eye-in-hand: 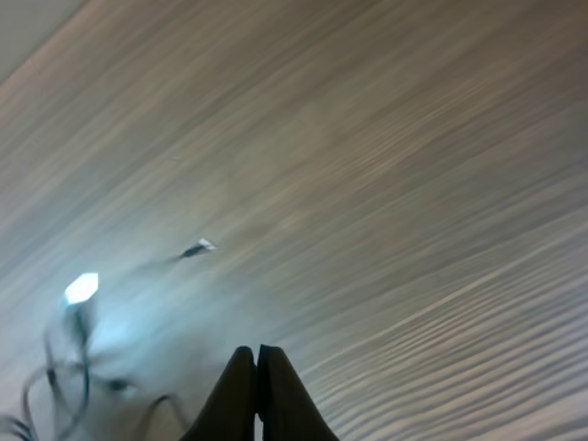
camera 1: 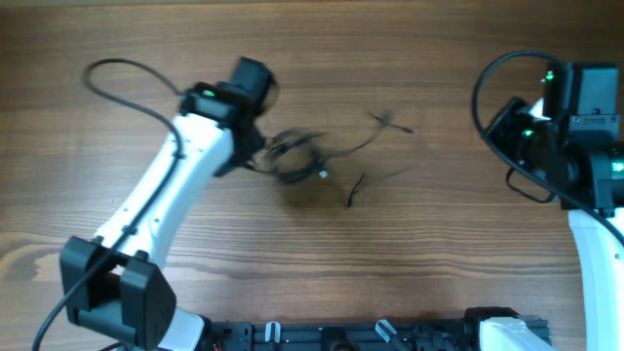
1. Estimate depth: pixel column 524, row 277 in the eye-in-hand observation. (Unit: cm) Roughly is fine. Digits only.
33
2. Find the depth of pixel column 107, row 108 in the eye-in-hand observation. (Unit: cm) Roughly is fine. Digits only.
45
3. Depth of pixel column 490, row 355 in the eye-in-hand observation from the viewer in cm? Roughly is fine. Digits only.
34
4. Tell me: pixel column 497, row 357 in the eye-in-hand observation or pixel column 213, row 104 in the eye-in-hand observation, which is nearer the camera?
pixel column 497, row 357 in the eye-in-hand observation
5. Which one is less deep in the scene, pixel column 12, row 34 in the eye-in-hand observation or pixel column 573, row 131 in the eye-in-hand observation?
pixel column 573, row 131 in the eye-in-hand observation
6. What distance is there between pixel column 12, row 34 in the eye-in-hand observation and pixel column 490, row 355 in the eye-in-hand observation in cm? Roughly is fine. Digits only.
62
